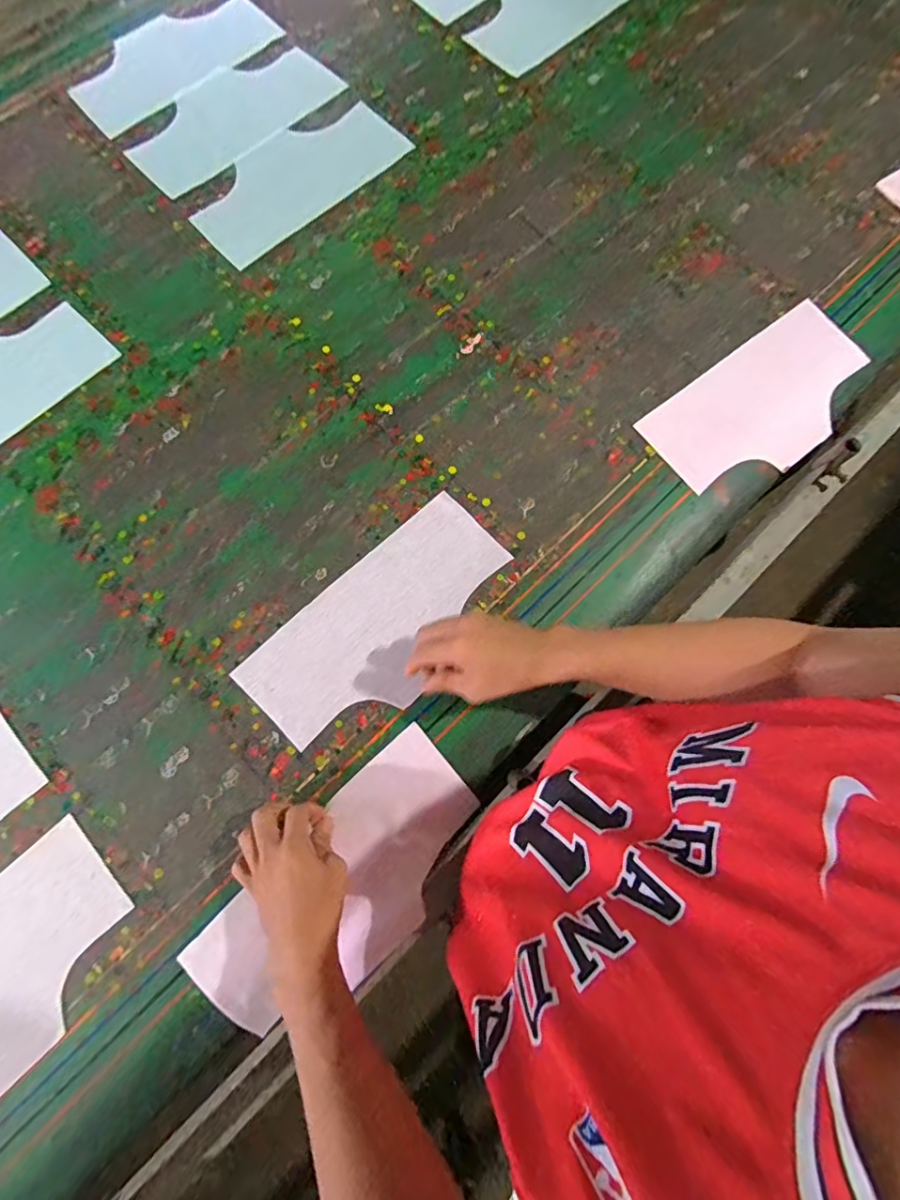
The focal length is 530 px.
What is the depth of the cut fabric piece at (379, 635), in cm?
57.7
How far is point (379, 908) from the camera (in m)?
0.489
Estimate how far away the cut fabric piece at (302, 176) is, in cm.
71.7
